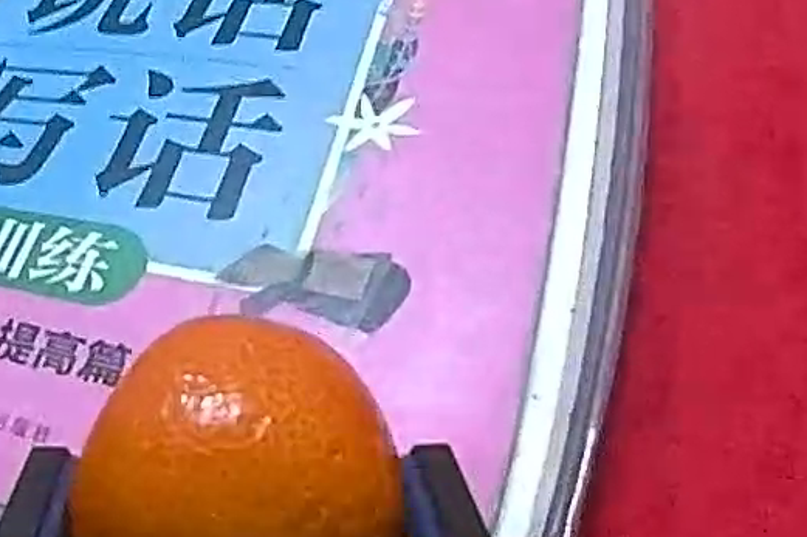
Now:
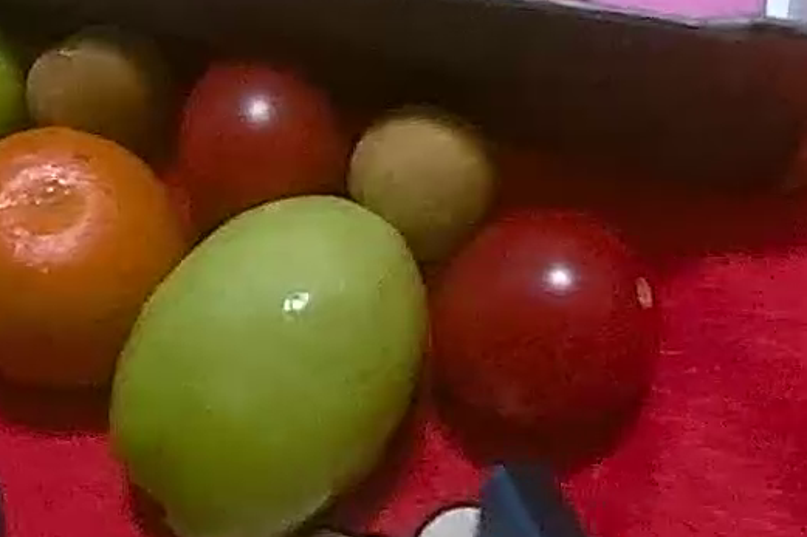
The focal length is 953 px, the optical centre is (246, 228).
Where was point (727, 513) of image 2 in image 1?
out of view
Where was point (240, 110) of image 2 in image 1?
out of view
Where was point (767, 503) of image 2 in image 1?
out of view
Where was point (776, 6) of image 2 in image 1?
[524, 516]
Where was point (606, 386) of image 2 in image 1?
out of view
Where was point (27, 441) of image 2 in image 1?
out of view
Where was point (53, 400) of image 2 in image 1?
out of view
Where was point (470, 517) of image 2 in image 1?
out of view
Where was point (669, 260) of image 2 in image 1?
out of view
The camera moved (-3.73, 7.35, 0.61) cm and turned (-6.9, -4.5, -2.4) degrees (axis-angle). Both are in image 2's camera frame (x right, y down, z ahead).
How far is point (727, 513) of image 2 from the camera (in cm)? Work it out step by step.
Match in image 1: out of view, so can't triangulate
Depth ~ 11.2 cm
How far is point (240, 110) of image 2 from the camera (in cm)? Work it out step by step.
Match in image 1: out of view, so can't triangulate
Depth ~ 14.7 cm
